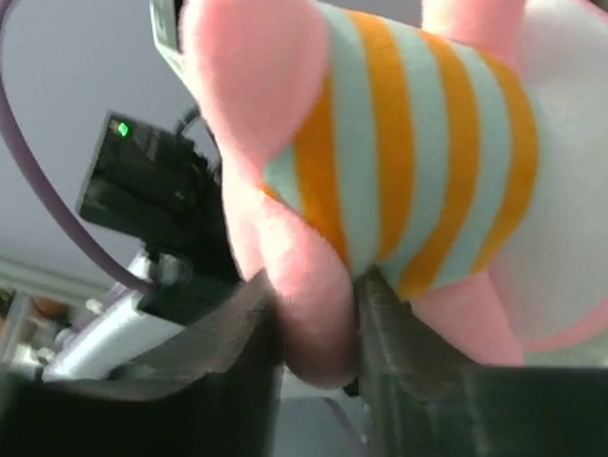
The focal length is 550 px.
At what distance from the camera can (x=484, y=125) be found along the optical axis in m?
0.131

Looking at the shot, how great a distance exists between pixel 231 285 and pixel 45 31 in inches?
15.40

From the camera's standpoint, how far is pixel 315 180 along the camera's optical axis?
0.121 meters

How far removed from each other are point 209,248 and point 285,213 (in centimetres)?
24.6

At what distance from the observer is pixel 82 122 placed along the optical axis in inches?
25.16

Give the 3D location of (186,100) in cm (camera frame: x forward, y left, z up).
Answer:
(64.8, 13.8, 15.2)

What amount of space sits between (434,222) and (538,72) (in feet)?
0.198

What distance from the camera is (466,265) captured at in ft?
0.467

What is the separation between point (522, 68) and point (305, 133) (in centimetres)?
7.5

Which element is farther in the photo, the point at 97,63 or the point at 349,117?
the point at 97,63

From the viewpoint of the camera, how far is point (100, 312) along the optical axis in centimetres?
46.8

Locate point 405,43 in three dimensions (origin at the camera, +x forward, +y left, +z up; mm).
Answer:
(128, -24, 45)

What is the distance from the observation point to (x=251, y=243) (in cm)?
13.4

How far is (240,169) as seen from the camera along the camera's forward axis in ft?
0.415

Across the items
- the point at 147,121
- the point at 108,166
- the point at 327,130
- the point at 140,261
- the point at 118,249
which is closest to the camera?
the point at 327,130

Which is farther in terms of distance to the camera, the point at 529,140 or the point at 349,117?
the point at 529,140

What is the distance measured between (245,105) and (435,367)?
66 millimetres

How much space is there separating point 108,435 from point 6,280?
74.8 centimetres

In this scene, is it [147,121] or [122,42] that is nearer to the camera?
[122,42]

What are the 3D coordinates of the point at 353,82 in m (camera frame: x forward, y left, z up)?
(0.120, -0.011, 0.033)

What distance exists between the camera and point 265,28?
0.107 meters

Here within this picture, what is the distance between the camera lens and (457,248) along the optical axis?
0.138 meters

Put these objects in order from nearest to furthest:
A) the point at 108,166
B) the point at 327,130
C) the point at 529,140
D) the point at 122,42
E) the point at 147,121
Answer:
the point at 327,130 < the point at 529,140 < the point at 108,166 < the point at 122,42 < the point at 147,121
